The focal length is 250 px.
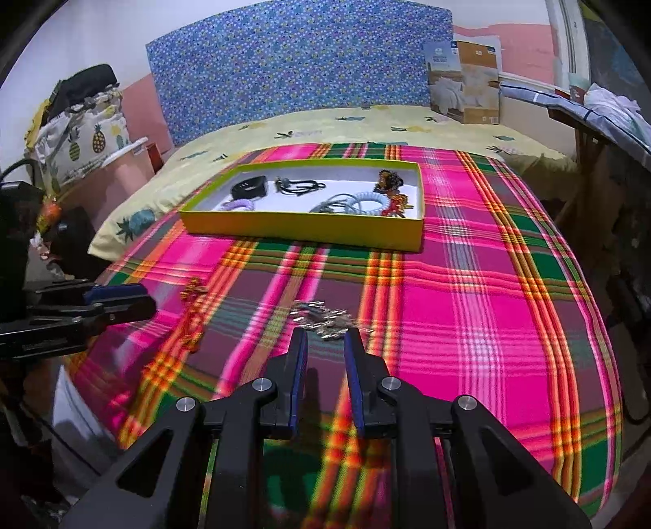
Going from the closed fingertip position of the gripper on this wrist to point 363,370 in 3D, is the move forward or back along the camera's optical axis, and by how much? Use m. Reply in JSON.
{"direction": "back", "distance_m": 0.041}

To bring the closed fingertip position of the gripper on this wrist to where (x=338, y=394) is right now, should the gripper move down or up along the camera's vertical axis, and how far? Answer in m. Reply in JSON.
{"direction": "down", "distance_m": 0.032}

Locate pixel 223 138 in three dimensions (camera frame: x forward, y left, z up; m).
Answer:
(1.094, 0.520, 0.701)

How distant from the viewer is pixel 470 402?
63 mm

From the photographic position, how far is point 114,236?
0.590m

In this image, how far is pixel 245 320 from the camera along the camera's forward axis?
17.8cm

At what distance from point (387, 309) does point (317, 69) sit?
154.4cm

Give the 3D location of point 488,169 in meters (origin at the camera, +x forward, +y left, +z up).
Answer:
(0.341, -0.287, 0.181)

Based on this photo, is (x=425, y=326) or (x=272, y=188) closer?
(x=425, y=326)

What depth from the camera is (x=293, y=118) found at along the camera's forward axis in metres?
1.197

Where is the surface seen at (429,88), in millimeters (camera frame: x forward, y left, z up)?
(1208, -692, 1220)

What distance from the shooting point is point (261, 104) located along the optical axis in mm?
1222

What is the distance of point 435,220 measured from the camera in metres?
0.242

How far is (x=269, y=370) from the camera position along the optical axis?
88mm

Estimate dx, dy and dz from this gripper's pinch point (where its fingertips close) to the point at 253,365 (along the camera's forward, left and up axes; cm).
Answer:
(1.9, 4.6, -2.2)

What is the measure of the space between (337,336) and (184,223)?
9.56 inches

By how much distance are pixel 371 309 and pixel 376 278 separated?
0.104ft

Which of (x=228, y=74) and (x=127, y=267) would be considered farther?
(x=228, y=74)

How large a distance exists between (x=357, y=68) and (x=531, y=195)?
4.606ft

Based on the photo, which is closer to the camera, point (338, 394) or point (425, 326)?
point (338, 394)

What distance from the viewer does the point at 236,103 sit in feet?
3.899

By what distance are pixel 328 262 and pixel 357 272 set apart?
0.092 ft

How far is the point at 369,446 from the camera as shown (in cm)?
10.4

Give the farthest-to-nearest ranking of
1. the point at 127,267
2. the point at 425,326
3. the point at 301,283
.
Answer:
the point at 127,267 → the point at 301,283 → the point at 425,326

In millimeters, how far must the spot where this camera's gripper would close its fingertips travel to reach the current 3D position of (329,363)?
25

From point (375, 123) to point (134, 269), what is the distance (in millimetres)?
1114

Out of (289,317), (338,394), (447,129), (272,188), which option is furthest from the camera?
(447,129)
